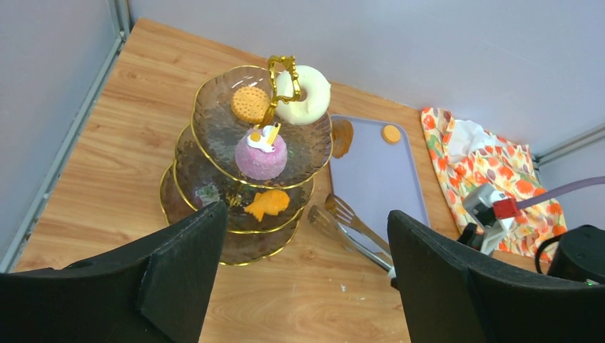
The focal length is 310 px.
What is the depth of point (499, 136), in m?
0.895
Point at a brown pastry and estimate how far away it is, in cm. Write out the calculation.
Position in the image: (342, 137)
Endpoints: (342, 118), (342, 156)
Size in the image = 156 − 118 = 38 px
Physical size ≈ 8.6 cm
Distance from the camera = focal length × physical size ÷ size in the image = 310 × 8.6 ÷ 38 = 70.2 cm
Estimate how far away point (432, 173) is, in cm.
74.6
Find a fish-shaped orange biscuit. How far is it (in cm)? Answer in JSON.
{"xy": [267, 204], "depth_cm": 42.5}
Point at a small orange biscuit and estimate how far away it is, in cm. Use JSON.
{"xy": [390, 133], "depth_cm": 73.4}
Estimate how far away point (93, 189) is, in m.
0.471
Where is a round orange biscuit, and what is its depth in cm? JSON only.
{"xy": [251, 104], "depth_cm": 35.0}
